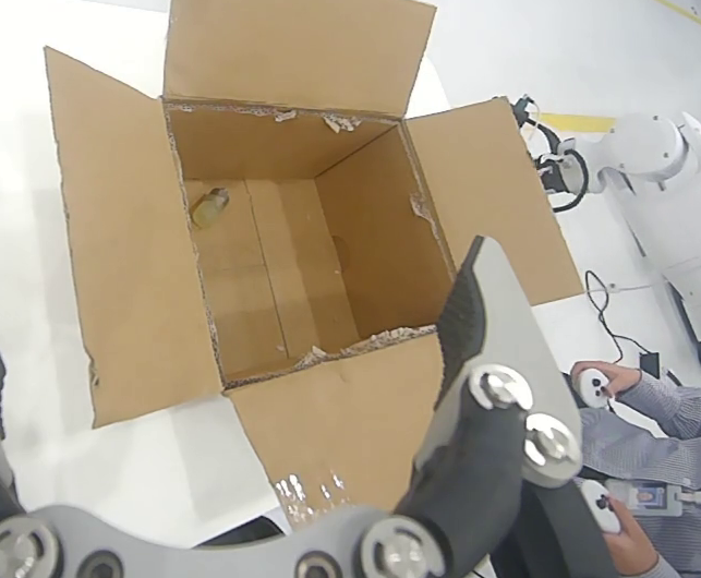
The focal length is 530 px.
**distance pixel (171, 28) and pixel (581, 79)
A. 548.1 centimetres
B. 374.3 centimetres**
B

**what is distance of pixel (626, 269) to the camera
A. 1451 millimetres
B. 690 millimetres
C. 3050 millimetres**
C

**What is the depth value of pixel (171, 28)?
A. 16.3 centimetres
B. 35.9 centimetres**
B

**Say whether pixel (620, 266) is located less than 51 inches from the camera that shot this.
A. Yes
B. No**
B

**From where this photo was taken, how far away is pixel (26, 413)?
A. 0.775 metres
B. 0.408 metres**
B

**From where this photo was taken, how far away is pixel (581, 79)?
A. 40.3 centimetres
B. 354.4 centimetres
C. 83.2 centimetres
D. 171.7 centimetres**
B

